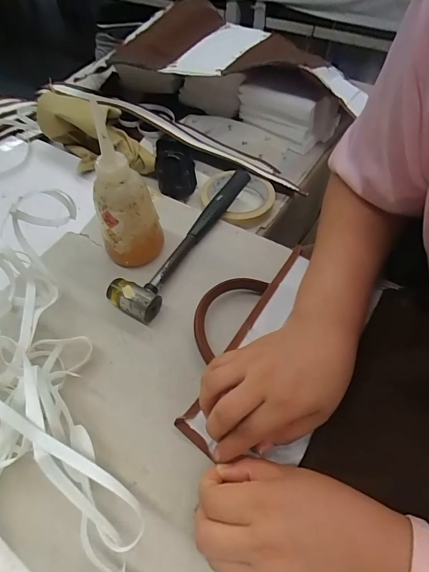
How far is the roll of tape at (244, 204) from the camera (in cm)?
46.7
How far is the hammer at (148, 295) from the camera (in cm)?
41.1
